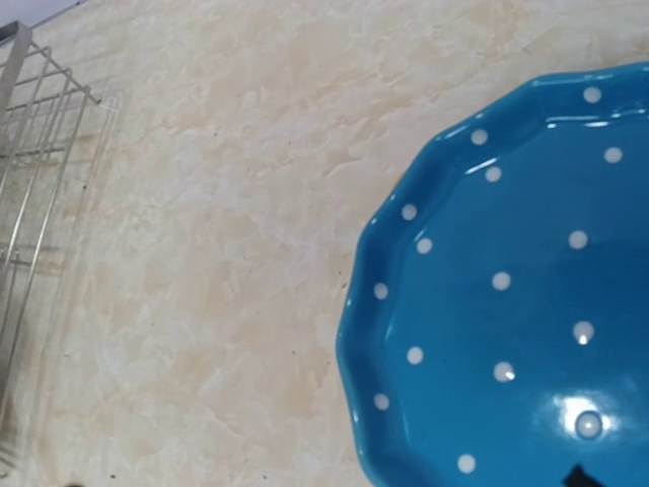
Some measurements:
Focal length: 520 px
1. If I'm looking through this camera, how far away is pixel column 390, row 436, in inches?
7.8 in
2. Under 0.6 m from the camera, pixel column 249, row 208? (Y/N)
Y
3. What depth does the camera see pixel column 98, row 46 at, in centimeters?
50.7 cm
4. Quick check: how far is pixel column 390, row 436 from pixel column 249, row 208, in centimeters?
19.3 cm
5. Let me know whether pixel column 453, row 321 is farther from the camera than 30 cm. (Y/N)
N
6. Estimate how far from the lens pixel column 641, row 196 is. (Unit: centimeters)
17.3 cm
